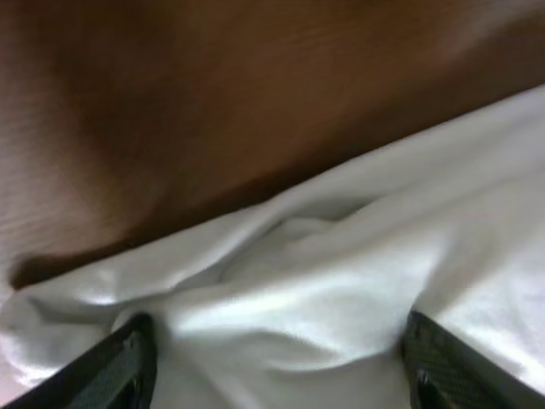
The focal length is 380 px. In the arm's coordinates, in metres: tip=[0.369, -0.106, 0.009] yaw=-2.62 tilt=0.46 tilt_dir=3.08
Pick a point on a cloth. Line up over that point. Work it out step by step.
Cloth: at (266, 335)
Where the gripper would land: (274, 325)
Offset right in the picture ≈ -0.003 m
Offset up in the picture ≈ -0.003 m
Picture right, in the arm's axes = (cos(yaw), sin(yaw)) = (cos(-2.62), sin(-2.62)) = (-0.867, -0.498)
Picture up, in the arm's axes = (-sin(yaw), cos(yaw)) = (0.498, -0.867)
Move = offset right × picture right + offset up × picture up = -0.003 × (-0.867, -0.498) + (-0.003) × (0.498, -0.867) = (0.001, 0.004) m
Goal = tip + move = (0.369, -0.106) + (0.001, 0.004) = (0.370, -0.102) m
Distance to move = √(0.001² + 0.004²) = 0.004 m
Lined up already (within 0.02 m)? 0.004 < 0.02, so yes
